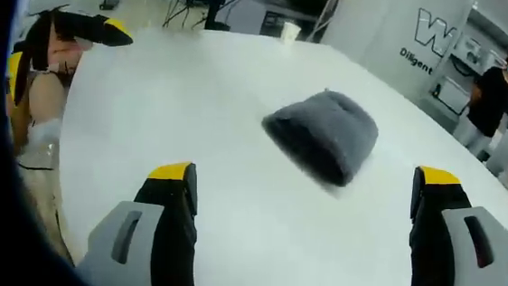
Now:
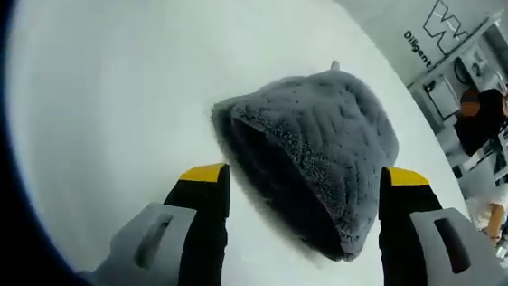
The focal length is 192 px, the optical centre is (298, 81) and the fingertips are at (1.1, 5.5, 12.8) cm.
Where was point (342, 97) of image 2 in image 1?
[329, 103]
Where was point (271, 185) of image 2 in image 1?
[300, 148]
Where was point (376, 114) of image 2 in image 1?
[354, 109]
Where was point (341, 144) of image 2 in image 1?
[333, 126]
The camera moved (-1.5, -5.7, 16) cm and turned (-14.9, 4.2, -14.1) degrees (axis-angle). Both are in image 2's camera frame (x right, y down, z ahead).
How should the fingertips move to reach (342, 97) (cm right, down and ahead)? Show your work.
Same point in image 1: (329, 103)
Lens distortion: small
Corrected for the turn = (329, 103) rotated by (14.9, -4.2, 14.1) degrees = (315, 58)
Parallax in y = 58 - 97 = -39 px
Pixels from centre = 58 - 81 = -23 px
Depth = (focal length * move down - pixels from centre * move ahead) / parallax = (192 * (-5.7) - (-23) * 16) / (-39) = (-1094.4 - (-368)) / (-39) = -726.4 / (-39) = 18.6 cm
Right of the camera = (x - centre x) * depth / focal length = (342 - 298) * 18.6 / 192 = 4.3 cm
Down from the camera = (y - centre y) * depth / focal length = (97 - 81) * 18.6 / 192 = 1.6 cm
From the fingertips = (right, down, depth) - fingertips = (4.3, 1.6, 18.6) - (1.1, 5.5, 12.8) = (3.2, -3.9, 5.8) cm
Between the fingers? no
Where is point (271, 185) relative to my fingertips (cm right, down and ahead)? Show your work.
Same point in image 1: (300, 148)
Lens distortion: significant, but it mostly cancels in the depth
Corrected for the turn = (300, 148) rotated by (14.9, -4.2, 14.1) degrees = (277, 93)
Parallax in y = 93 - 185 = -92 px
Pixels from centre = 93 - 81 = 12 px
Depth = (focal length * move down - pixels from centre * move ahead) / parallax = (192 * (-5.7) - 12 * 16) / (-92) = (-1094.4 - 192) / (-92) = -1286.4 / (-92) = 14.0 cm
Right of the camera ≈ -2.2 cm
Down from the camera ≈ 8.6 cm
From the fingertips = (right, down, depth) - fingertips = (-2.2, 8.6, 14.0) - (1.1, 5.5, 12.8) = (-3.3, 3.1, 1.2) cm
Between the fingers? no
